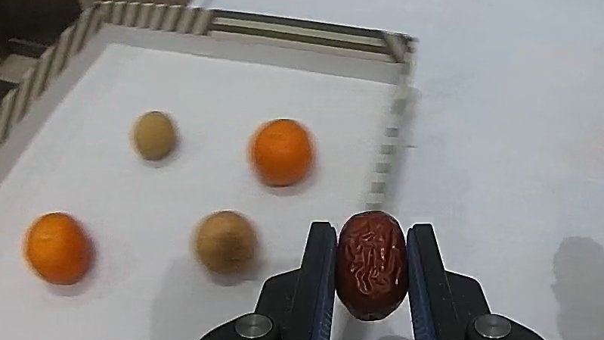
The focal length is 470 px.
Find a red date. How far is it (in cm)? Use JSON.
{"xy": [371, 265], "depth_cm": 11.1}
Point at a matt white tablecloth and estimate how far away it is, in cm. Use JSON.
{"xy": [526, 59], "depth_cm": 30.2}
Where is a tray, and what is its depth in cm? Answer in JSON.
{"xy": [148, 17], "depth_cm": 28.2}
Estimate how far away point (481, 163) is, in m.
0.243
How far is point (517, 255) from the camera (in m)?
0.207
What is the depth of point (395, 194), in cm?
22.9
